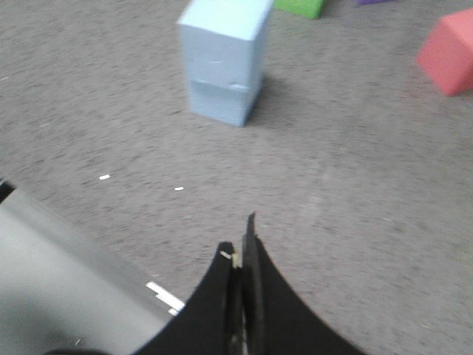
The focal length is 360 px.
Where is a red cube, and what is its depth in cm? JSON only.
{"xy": [446, 55], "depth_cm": 39.0}
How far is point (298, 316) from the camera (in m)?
0.07
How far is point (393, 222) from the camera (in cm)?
33.3
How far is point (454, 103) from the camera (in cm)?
40.3
